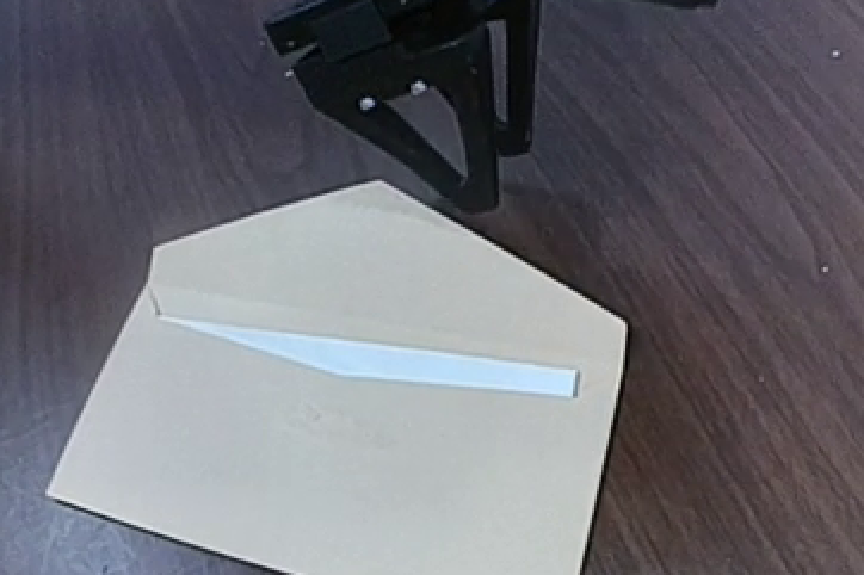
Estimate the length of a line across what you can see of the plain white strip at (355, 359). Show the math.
Physical span ≈ 14.3 cm
Edges: (236, 344), (575, 387)
Apparent span = √((575 - 236)² + (387 - 344)²) = 342 px
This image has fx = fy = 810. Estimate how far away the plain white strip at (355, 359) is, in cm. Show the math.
Depth = focal length · physical span / apparent span = 810 · 14.3 / 342 = 33.9 cm
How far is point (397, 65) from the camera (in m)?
0.255
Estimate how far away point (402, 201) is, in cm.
36.5
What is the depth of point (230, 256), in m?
0.358
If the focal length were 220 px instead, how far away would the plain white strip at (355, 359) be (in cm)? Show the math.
Depth = focal length · physical span / apparent span = 220 · 14.3 / 342 = 9.2 cm
